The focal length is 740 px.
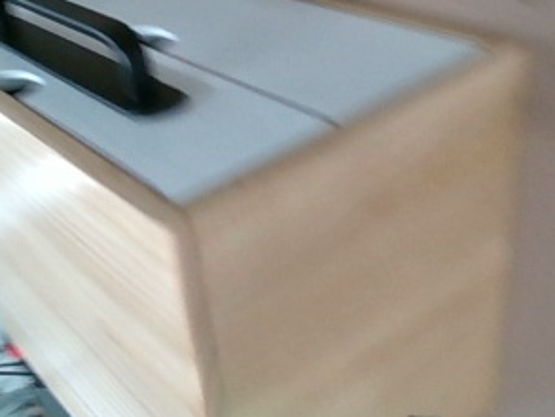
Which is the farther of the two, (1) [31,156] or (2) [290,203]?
(1) [31,156]

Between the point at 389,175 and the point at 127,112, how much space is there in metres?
0.115

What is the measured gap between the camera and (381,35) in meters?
0.363

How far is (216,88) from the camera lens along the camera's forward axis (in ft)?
1.072

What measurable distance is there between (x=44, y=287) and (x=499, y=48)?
0.885 feet

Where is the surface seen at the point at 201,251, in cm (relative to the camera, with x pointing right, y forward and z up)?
(-2.7, 25.7, -1.5)

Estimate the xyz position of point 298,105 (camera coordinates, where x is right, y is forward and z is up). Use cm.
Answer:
(0.8, 30.4, 4.3)

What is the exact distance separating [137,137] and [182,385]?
103 mm

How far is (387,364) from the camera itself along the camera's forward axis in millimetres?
373

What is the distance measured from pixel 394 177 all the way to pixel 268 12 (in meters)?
0.146

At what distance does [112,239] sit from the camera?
0.951 ft

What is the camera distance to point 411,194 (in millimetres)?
326

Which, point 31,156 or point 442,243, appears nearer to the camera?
point 31,156

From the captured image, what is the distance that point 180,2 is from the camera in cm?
43.7

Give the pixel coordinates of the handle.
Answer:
(80, 44)

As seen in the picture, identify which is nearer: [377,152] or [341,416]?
[377,152]

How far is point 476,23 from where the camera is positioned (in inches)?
14.04

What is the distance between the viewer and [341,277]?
31.5 cm
